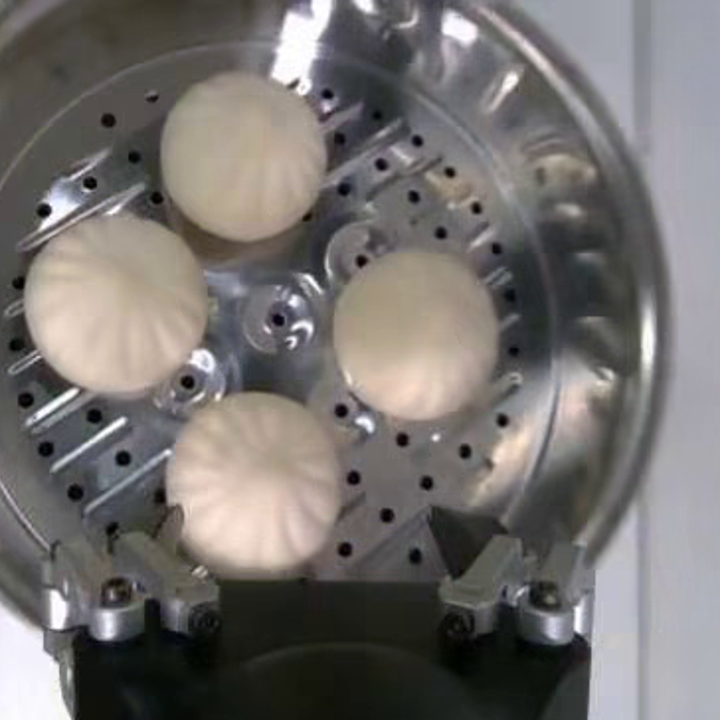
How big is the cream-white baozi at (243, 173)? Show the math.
Actual span ≈ 6.8 cm
Endpoints: (243, 74), (243, 240)
Span in the image = 240 - 74 = 166 px
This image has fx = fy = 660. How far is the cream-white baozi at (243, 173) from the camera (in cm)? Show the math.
Distance = focal length * actual span / span in the image = 660 * 6.8 / 166 = 27.0 cm
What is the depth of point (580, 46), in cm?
53.9
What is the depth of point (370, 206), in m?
0.308
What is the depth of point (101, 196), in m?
0.301
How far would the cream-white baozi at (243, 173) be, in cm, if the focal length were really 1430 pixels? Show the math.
Distance = focal length * actual span / span in the image = 1430 * 6.8 / 166 = 58.6 cm
